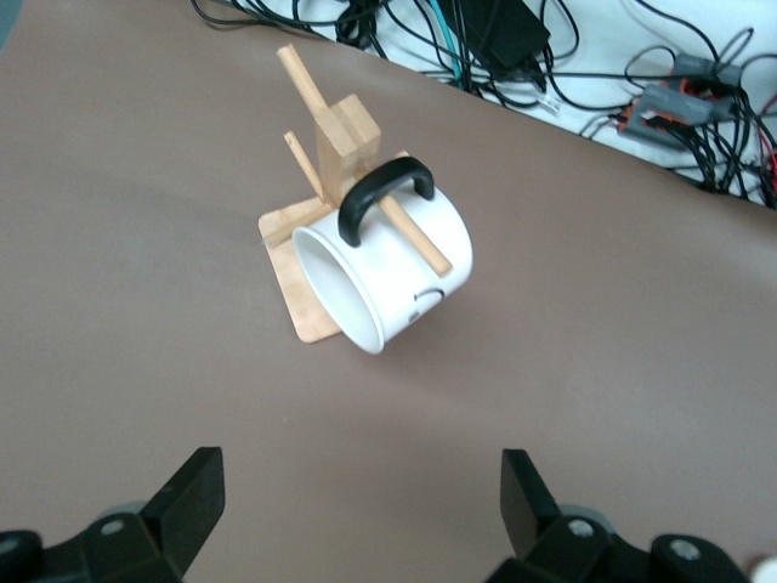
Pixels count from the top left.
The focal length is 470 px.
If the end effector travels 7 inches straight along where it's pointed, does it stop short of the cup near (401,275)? no
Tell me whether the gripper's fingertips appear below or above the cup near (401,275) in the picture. below
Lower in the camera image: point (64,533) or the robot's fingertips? point (64,533)
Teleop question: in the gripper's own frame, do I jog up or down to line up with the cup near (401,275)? up
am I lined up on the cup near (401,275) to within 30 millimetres no
